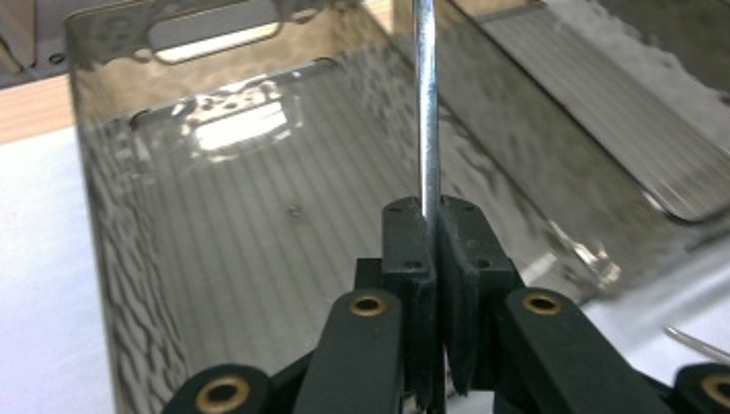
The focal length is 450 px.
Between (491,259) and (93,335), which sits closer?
(491,259)

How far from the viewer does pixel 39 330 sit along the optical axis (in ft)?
0.73

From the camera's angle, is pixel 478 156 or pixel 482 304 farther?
pixel 478 156

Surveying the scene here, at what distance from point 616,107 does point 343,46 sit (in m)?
0.20

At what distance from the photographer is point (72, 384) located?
0.21m

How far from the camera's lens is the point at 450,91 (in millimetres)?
292

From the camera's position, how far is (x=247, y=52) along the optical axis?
317 millimetres

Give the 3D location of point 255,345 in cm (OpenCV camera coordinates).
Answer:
(-5.2, 6.6, 21.5)

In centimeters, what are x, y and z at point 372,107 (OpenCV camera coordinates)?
(0.5, -6.6, 29.6)

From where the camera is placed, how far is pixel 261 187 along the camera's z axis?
271 mm

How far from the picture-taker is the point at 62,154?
289 mm

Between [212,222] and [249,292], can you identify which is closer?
[249,292]

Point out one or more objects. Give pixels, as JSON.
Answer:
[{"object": "chopstick", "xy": [425, 80]}]

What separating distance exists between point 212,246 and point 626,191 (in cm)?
20.5

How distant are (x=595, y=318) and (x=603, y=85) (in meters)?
0.19

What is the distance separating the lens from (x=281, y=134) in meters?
0.30

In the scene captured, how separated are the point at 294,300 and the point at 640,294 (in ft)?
0.59

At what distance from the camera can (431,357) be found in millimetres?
80
